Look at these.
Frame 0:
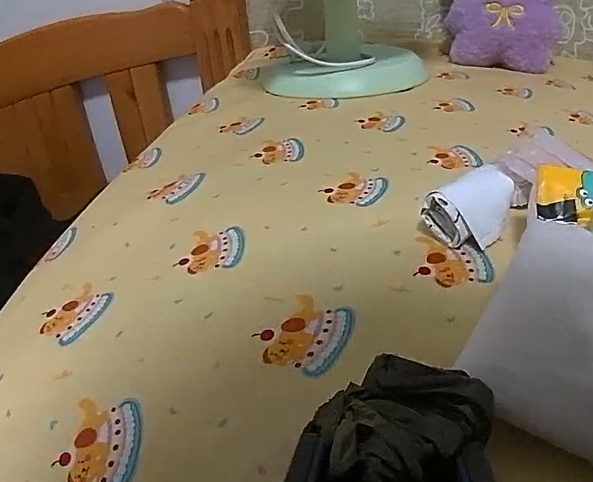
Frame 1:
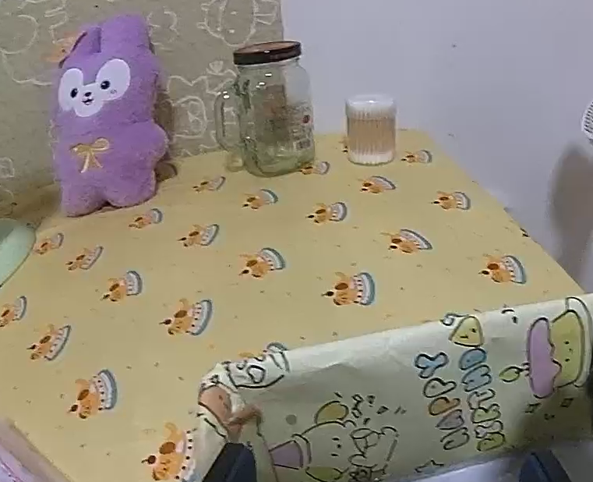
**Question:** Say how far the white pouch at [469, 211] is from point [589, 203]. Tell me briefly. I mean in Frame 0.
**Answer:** About 5.6 cm apart.

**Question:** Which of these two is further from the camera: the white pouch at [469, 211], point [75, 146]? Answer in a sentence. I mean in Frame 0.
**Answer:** Point [75, 146] is the farther one.

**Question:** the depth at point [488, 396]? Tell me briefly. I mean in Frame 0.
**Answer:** Around 11.8 cm.

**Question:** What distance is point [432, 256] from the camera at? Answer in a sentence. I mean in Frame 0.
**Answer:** I'd estimate 21.5 cm.

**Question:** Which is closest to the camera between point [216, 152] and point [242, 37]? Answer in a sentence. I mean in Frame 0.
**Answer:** I'd say point [216, 152].

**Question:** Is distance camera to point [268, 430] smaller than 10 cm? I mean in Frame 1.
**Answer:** Nope

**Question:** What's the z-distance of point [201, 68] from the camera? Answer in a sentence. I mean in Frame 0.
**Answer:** I'd say 66.2 cm.

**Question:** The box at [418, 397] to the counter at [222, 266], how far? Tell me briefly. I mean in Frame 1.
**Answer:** roughly 25.3 cm

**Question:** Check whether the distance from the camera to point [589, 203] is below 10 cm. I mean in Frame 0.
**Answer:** Nope

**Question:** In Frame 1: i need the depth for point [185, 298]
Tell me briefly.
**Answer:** Close to 35.7 cm.

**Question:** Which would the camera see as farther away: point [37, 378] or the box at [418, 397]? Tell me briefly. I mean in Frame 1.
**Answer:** Probably point [37, 378].

